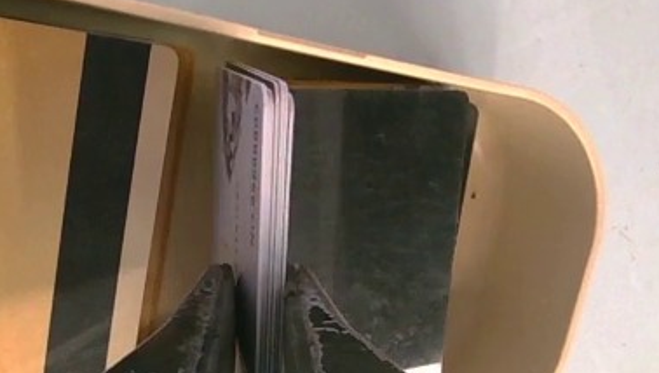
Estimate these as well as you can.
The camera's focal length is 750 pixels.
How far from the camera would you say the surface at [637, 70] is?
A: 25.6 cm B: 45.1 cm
A
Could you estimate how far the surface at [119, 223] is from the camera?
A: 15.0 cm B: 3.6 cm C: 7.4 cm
A
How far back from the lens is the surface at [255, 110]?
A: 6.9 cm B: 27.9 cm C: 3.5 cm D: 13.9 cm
D
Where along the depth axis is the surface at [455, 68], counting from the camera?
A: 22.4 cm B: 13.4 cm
A
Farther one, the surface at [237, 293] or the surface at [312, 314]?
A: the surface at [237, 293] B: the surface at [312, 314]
A
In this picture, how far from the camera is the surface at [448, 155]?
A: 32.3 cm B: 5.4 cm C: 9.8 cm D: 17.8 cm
D
